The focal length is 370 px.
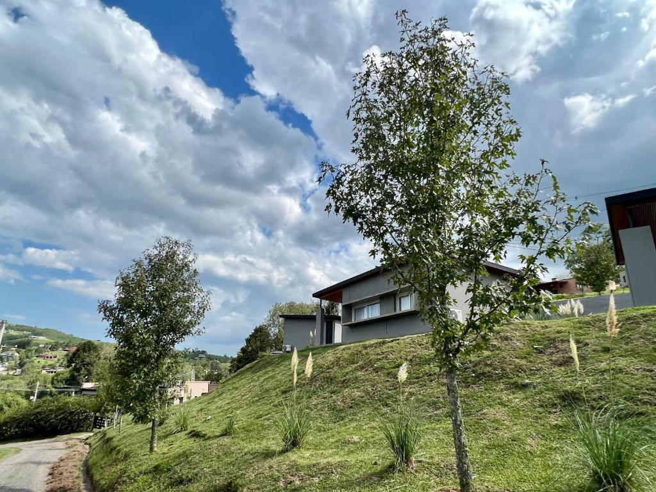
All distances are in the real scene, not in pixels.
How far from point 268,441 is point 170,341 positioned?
6911mm

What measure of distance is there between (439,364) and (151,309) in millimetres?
12756

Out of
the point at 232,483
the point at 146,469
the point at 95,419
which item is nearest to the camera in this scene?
the point at 232,483

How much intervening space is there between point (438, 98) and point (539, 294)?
10.5 ft

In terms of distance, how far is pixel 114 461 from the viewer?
15.5m

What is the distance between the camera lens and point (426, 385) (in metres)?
11.9

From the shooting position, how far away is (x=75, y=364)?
77.1 m

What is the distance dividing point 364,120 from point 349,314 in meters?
24.7

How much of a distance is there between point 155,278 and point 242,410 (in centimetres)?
661

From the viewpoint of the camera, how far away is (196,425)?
16.1m

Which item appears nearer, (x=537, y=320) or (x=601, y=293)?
(x=537, y=320)

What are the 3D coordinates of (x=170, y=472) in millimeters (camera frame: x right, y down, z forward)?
(-4343, 6254, 10352)

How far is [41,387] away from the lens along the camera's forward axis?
7006 centimetres

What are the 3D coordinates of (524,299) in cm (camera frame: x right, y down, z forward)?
(267, 73, 509)

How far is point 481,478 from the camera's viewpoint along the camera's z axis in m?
6.13

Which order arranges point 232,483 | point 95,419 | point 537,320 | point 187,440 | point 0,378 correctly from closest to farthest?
point 232,483 → point 187,440 → point 537,320 → point 95,419 → point 0,378

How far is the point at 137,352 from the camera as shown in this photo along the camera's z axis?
45.5ft

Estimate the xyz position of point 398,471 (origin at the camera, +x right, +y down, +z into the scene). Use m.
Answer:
(1.28, 4.10, 6.83)

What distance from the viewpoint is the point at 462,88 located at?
6340 millimetres

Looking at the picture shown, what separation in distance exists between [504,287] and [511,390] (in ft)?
19.9

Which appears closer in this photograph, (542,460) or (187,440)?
(542,460)

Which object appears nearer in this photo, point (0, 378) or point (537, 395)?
point (537, 395)

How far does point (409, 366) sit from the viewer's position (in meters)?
13.9
